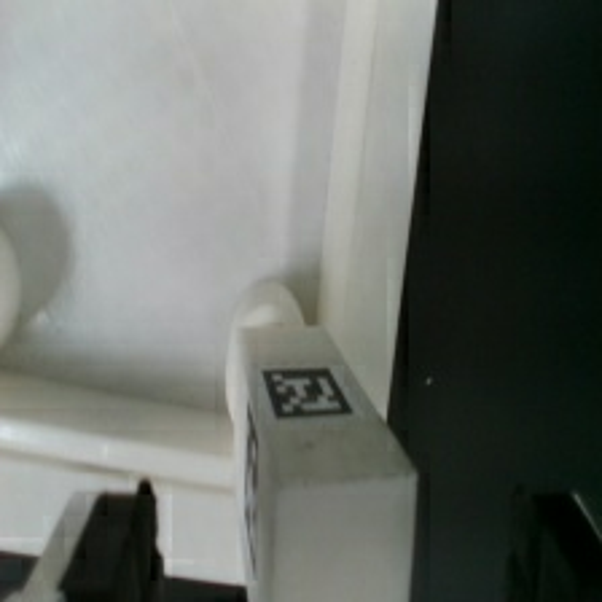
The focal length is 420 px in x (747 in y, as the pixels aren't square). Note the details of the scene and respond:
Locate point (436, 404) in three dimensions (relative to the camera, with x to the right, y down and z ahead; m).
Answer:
(0.062, 0.029, 0.200)

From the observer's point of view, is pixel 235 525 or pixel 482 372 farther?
pixel 482 372

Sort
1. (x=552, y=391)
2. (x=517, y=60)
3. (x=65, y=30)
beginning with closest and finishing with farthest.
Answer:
(x=65, y=30), (x=517, y=60), (x=552, y=391)

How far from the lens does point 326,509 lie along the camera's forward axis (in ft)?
0.281

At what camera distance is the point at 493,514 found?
0.212 metres

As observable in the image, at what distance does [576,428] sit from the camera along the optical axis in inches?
8.31

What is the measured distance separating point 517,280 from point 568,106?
4.8 cm

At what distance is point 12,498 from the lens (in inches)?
6.02

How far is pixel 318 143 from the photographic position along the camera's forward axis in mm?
175

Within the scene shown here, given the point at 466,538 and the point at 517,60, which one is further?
the point at 466,538

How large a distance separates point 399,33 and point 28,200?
14.5 centimetres

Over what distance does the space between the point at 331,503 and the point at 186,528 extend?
96 mm

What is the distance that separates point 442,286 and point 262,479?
12.2 centimetres

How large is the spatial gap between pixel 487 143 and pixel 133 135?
149 millimetres

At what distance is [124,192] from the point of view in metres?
0.169

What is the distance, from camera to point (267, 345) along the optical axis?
134mm

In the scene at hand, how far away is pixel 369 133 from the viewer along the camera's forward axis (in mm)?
151

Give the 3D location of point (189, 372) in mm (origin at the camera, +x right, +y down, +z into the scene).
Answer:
(-50, 18, 182)

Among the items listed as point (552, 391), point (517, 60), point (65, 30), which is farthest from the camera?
point (552, 391)

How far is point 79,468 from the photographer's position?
155mm

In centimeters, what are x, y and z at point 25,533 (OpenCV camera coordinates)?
(-10.2, 4.9, 15.5)
